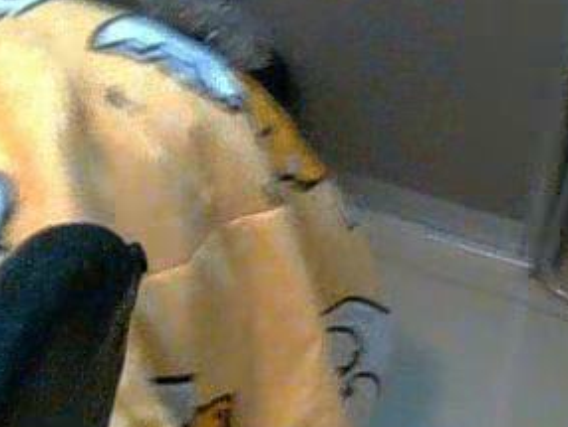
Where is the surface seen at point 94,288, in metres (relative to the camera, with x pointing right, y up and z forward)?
(-0.020, -0.008, 0.088)

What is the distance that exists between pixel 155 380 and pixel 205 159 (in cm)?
14.5

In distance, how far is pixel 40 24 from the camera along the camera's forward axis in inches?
23.04

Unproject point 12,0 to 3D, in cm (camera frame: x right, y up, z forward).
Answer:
(-20.8, 16.3, 62.9)

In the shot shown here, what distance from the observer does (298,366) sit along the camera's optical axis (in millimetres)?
594

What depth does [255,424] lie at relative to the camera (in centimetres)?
59.6

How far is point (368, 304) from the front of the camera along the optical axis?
0.779 m

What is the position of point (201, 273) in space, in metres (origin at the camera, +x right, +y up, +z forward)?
(-0.052, -0.038, 0.519)

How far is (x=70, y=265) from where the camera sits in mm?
86

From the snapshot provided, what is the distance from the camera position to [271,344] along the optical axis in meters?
0.584

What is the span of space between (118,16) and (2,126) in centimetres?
16.9

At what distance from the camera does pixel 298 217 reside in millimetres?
635

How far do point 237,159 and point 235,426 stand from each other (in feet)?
0.632

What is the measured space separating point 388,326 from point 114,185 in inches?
16.78

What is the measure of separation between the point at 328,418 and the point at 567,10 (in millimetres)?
725

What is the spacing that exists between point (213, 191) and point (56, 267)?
1.485 ft

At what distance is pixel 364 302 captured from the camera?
76.9 centimetres

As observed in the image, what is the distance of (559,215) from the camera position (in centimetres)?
123.2
